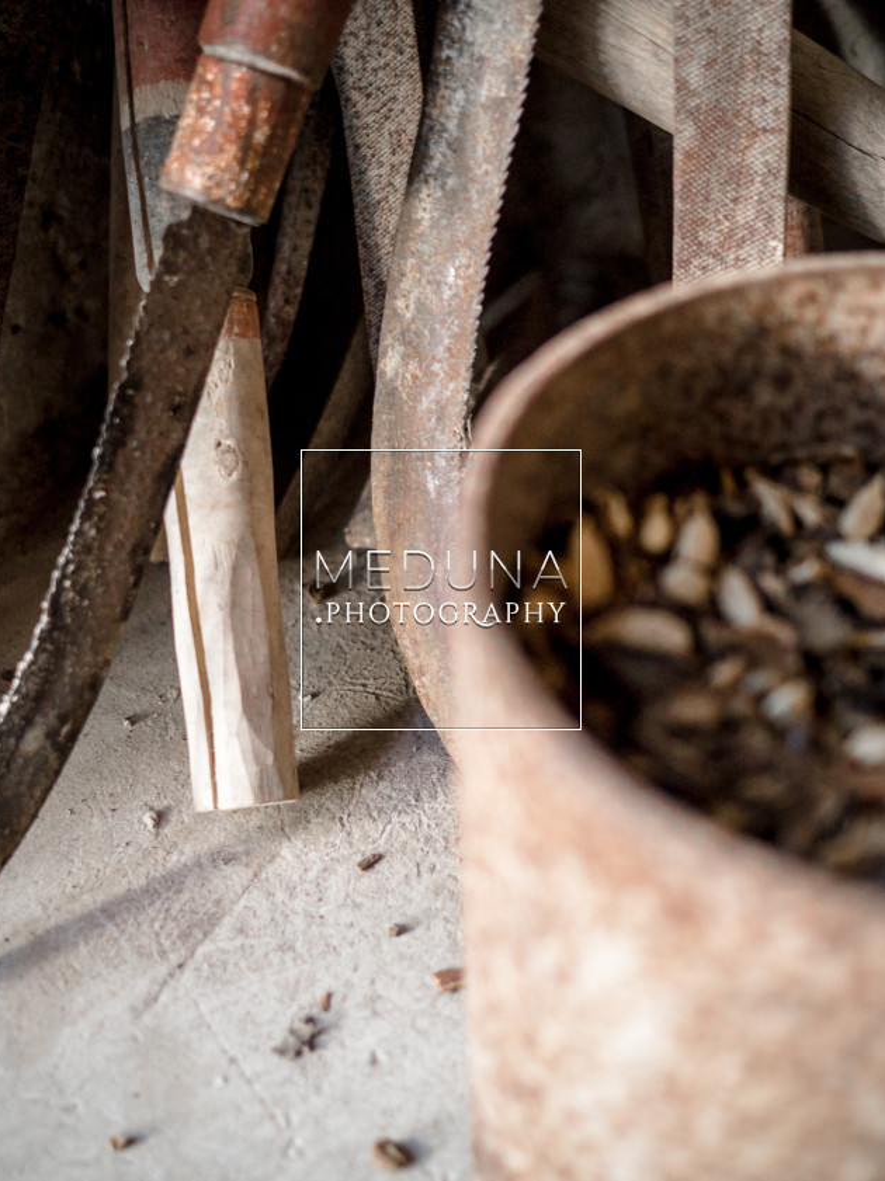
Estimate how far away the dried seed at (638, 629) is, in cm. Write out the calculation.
Opposite edges: (585, 629), (693, 647)
Real span ≈ 2.6 cm
Span in the image = sqrt((693 - 585)^2 + (647 - 629)^2) = 109 px
Focal length ≈ 1500 px
Depth = focal length * real span / span in the image = 1500 * 2.6 / 109 = 35.8 cm
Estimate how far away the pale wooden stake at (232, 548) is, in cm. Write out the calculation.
Opposite edges: (232, 296), (274, 804)
Real span ≈ 18.3 cm
Span in the image = sqrt((274 - 232)^2 + (804 - 296)^2) = 510 px
Depth = focal length * real span / span in the image = 1500 * 18.3 / 510 = 53.8 cm
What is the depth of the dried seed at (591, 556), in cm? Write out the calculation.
Opposite edges: (571, 526), (608, 600)
Real span ≈ 2.0 cm
Span in the image = sqrt((608 - 571)^2 + (600 - 526)^2) = 83 px
Depth = focal length * real span / span in the image = 1500 * 2.0 / 83 = 36.1 cm
